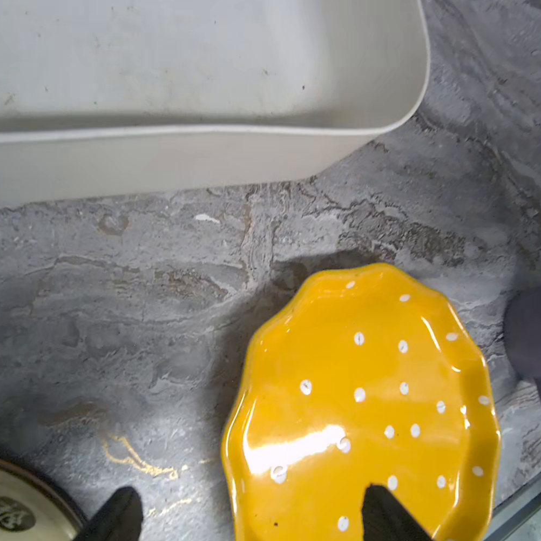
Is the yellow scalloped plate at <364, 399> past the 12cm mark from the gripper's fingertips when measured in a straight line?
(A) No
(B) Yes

(B) Yes

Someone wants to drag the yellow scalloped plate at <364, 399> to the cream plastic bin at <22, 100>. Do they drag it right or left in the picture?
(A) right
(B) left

(B) left

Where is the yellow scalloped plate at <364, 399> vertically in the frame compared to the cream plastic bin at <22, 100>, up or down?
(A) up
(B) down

(B) down

